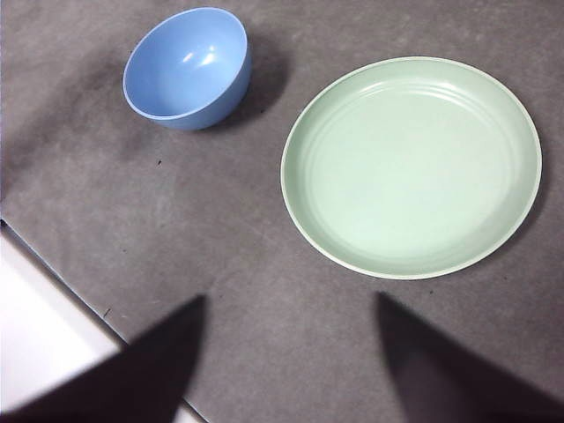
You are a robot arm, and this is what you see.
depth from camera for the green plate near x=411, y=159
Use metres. Around 0.34 metres
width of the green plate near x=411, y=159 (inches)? Around 8 inches
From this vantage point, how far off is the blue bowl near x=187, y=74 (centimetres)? Around 45 centimetres
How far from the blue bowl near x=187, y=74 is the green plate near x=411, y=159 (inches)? Around 11 inches
